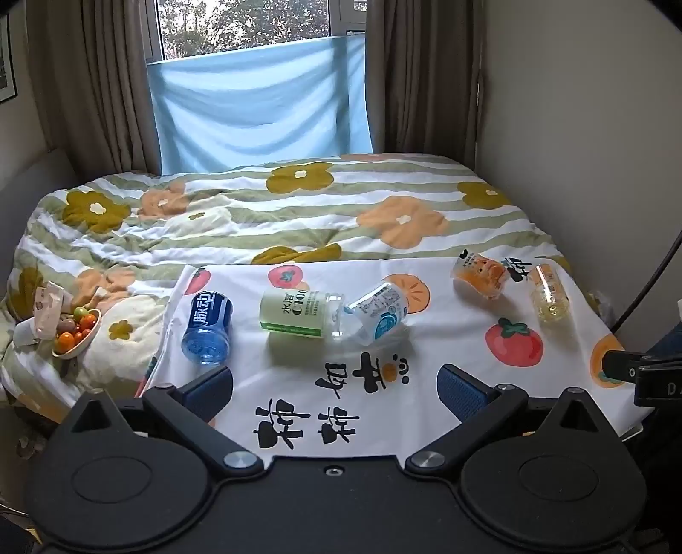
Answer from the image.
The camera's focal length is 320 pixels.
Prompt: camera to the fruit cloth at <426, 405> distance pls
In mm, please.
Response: about 352 mm

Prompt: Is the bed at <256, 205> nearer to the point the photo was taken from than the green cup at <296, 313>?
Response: no

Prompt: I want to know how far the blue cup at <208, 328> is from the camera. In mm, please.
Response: about 378 mm

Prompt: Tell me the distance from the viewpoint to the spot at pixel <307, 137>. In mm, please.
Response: about 1509 mm

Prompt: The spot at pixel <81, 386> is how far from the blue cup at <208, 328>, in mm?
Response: about 564 mm

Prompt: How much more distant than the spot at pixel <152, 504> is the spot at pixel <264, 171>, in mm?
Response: about 1179 mm

